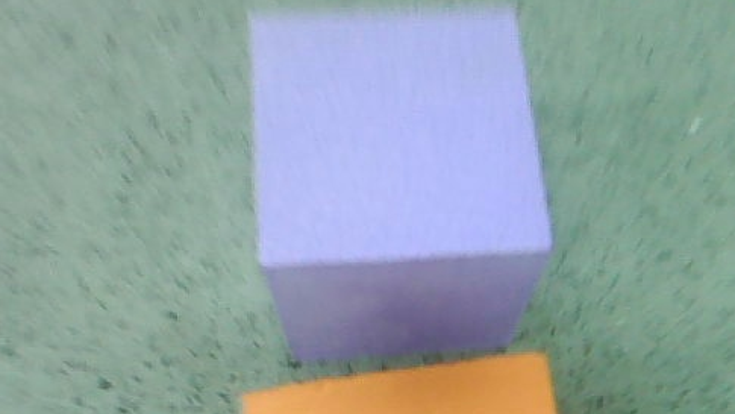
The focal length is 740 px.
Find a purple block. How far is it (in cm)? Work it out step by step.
Pixel: (403, 229)
Edges: (256, 189), (542, 177)
Apparent span = √((542 - 256)² + (189 - 177)²) = 286 px
Actual span ≈ 6.0 cm
Distance from the camera = focal length × actual span / apparent span = 740 × 6.0 / 286 = 15.5 cm
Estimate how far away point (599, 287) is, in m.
0.217
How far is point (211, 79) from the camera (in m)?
0.236
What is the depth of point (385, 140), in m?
0.160
